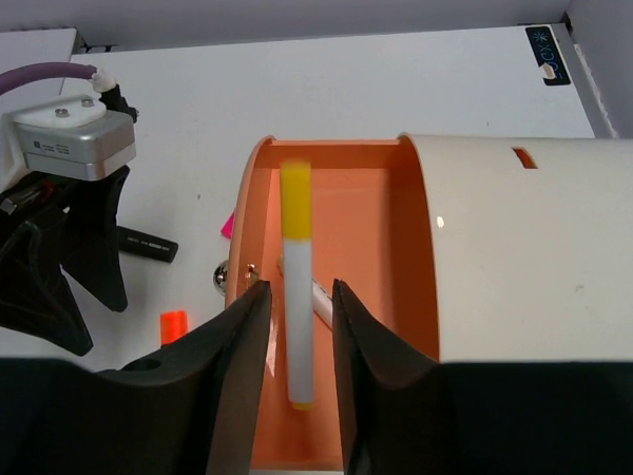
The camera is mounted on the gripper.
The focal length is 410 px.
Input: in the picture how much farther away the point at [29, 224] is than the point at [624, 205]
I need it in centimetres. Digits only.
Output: 3.4
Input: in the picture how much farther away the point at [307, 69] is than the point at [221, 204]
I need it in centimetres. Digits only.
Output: 8.4
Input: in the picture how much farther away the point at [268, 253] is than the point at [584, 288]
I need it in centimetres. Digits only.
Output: 8.5
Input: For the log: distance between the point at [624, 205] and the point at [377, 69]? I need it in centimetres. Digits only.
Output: 43.6
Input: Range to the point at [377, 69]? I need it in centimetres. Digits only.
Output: 56.6
